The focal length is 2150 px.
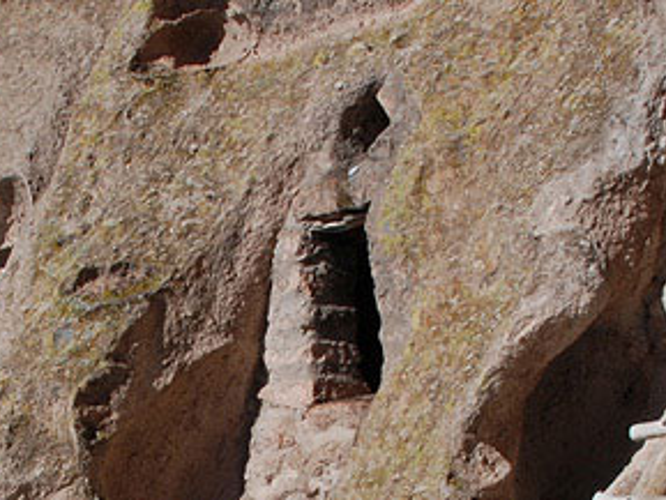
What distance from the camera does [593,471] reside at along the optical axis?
31.9ft

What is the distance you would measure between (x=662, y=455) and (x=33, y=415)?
4.04m

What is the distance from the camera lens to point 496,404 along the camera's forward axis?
9.22m

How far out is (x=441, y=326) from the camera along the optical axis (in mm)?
9628

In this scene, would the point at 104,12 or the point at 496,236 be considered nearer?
the point at 496,236

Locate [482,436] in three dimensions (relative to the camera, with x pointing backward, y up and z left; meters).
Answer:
(-9.22, -0.79, -0.63)

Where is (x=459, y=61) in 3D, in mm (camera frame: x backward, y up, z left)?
(-10353, 900, -598)

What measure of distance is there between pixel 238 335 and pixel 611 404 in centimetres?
230

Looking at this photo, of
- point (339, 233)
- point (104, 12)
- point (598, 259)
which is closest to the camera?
point (598, 259)

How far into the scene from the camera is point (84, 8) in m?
14.5

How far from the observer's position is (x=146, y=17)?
41.1 ft

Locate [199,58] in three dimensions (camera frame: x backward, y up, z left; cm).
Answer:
(-1256, 112, 78)

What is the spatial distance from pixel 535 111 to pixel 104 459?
303 cm

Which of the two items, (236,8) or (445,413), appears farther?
(236,8)

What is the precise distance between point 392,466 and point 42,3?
6435mm

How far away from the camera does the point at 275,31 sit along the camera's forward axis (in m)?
12.1

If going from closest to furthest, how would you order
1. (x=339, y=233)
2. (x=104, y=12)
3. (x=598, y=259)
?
(x=598, y=259), (x=339, y=233), (x=104, y=12)

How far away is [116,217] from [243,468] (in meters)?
1.54

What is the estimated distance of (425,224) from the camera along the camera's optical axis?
10102 millimetres

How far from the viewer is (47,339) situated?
37.3ft

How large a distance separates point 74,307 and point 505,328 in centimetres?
298

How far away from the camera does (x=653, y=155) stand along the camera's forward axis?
356 inches
